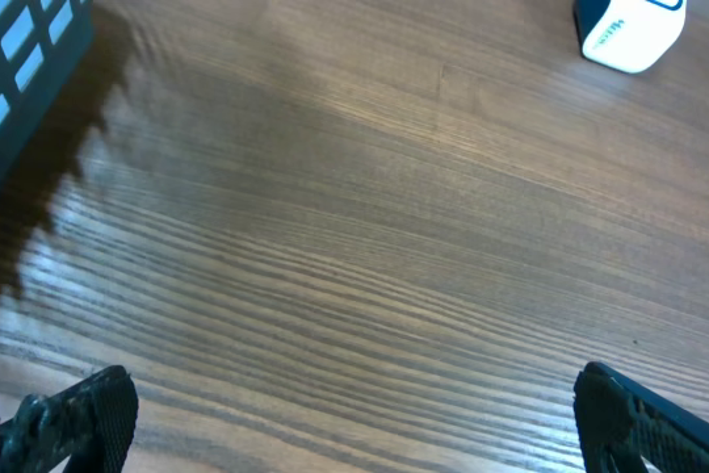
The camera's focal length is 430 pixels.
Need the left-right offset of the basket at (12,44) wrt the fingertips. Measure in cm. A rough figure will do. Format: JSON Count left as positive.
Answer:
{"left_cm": 16}
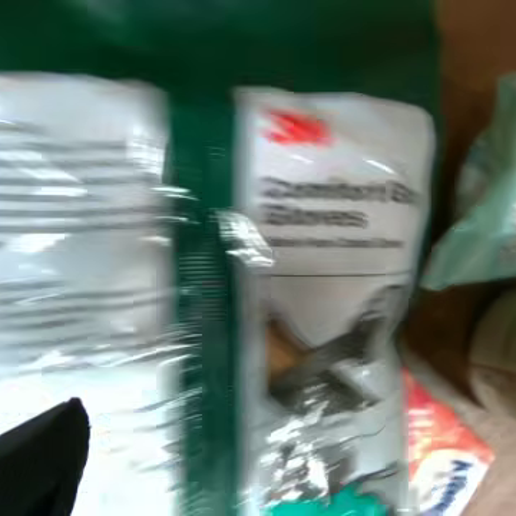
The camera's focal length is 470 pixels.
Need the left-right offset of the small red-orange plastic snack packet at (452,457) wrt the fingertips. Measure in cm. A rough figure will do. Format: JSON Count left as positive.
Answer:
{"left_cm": -6}
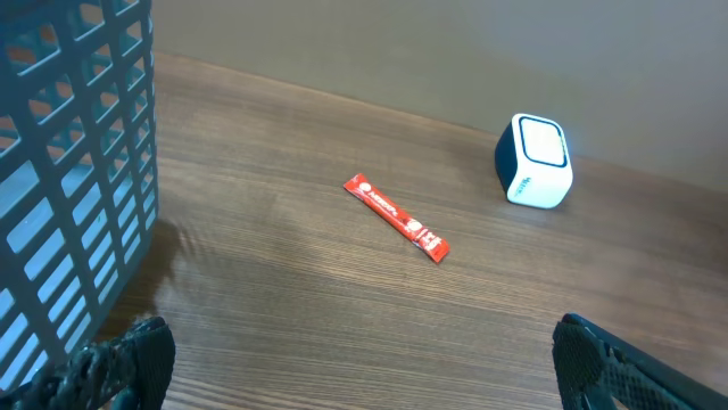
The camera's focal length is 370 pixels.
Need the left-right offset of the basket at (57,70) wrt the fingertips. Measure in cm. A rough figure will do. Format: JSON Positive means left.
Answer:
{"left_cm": 13}
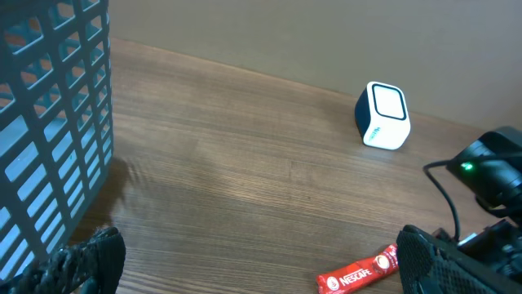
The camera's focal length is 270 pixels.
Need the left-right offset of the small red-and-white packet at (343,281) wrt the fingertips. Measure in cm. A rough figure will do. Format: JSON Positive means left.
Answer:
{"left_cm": -10}
